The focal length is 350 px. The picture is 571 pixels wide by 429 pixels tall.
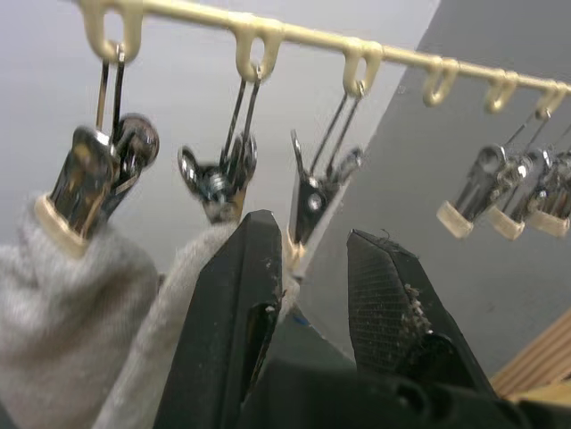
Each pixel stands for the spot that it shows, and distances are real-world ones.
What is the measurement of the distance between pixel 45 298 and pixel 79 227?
0.027 metres

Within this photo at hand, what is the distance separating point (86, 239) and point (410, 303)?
0.103 m

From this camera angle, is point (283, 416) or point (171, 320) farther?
point (171, 320)

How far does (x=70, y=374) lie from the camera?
134 millimetres

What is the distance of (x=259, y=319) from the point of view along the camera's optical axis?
65 mm

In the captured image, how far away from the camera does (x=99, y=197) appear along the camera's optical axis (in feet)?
0.367

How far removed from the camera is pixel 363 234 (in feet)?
0.326

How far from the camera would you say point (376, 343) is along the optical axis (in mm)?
75

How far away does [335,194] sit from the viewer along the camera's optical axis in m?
0.144

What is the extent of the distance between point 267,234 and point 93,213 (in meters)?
0.066

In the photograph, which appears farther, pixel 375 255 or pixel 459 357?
pixel 375 255

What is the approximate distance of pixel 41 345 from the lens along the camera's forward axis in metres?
0.124

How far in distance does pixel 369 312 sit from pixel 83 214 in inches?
3.69

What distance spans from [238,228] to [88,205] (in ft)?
0.192

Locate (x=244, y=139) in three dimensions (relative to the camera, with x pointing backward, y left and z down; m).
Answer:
(-0.135, 0.016, -0.028)

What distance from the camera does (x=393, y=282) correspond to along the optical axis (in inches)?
2.96

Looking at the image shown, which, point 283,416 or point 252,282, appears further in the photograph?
point 252,282

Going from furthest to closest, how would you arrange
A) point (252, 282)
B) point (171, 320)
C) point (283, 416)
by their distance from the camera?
point (171, 320)
point (252, 282)
point (283, 416)

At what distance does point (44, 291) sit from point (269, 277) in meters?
0.090

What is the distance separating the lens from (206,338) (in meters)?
0.061

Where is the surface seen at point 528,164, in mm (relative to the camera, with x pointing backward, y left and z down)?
(-193, -135, -27)

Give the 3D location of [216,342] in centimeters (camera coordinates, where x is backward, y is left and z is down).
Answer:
(-6.0, 1.2, 2.2)

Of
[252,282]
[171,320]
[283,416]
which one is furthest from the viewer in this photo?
[171,320]
